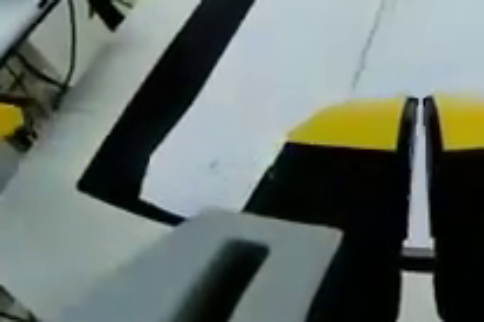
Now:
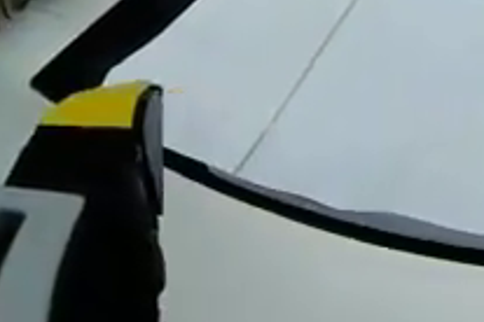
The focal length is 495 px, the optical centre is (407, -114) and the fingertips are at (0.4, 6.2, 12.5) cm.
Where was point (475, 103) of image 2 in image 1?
out of view
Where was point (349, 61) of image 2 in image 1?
[391, 83]
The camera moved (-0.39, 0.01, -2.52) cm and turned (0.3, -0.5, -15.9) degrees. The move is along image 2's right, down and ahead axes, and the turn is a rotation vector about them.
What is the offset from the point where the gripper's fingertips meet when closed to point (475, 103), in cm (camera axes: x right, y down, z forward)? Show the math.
In image 1: out of view, so can't triangulate
Estimated depth ≈ 30.4 cm
Right of the camera ≈ 4.5 cm
Down from the camera ≈ 14.4 cm
From the fingertips = (right, down, depth) − fingertips = (4.5, 14.4, 30.4) − (0.4, 6.2, 12.5) = (4.1, 8.2, 17.9) cm
Between the fingers? no
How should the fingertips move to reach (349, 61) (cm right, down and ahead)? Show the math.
In image 1: (391, 83)
Lens distortion: too large to triangulate
Estimated depth ≈ 36.2 cm
Right of the camera ≈ -4.5 cm
Down from the camera ≈ 13.5 cm
From the fingertips = (right, down, depth) − fingertips = (-4.5, 13.5, 36.2) − (0.4, 6.2, 12.5) = (-4.9, 7.3, 23.7) cm
Between the fingers? no
